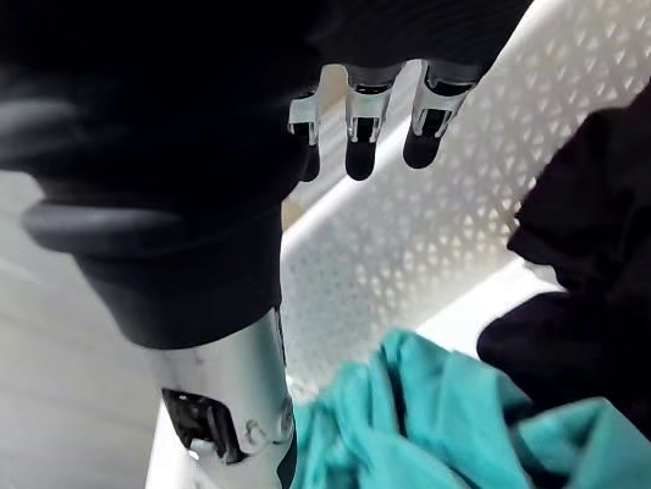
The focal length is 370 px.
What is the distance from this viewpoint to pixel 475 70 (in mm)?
97

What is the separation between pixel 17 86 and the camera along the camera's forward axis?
4.1 cm

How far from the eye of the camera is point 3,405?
28.1 centimetres

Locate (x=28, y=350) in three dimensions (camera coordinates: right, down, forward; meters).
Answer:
(-0.266, 0.095, 0.321)

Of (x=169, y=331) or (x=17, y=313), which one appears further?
(x=17, y=313)

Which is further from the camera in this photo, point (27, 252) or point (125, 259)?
point (27, 252)

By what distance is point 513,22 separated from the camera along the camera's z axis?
2.65 inches

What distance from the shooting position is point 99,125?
43mm

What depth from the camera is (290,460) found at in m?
0.085

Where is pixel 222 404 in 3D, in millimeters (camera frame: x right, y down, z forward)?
(-20, 31, 70)

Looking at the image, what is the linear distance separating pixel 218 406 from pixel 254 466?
1.7 cm

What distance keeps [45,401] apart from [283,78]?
380 mm

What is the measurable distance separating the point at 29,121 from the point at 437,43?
61 mm

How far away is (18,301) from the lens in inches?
13.43

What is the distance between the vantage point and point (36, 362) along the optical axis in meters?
0.318

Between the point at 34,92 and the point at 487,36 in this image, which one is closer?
the point at 34,92

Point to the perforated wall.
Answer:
(451, 230)

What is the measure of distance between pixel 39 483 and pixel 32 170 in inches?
13.44
